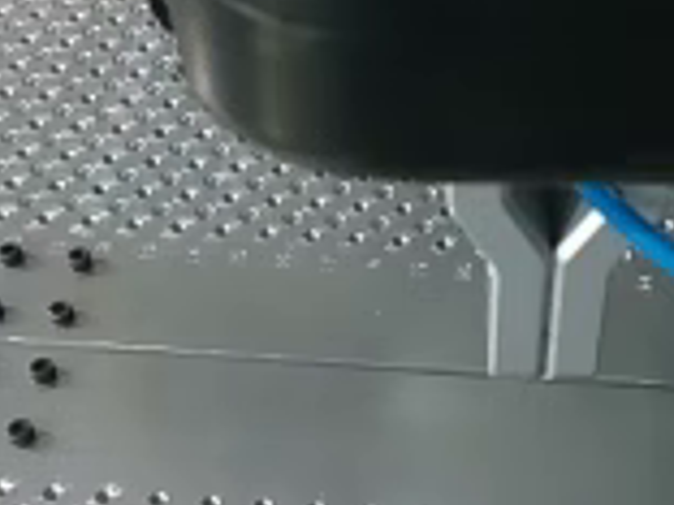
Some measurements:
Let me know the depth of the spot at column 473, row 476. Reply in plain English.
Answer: 50.3 cm from the camera.
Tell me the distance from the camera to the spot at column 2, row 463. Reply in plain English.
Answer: The camera is 51.7 cm from the spot at column 2, row 463.
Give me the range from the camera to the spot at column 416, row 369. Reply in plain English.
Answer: Estimated at 53.9 cm.
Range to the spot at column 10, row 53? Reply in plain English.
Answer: It's 68.1 cm away.
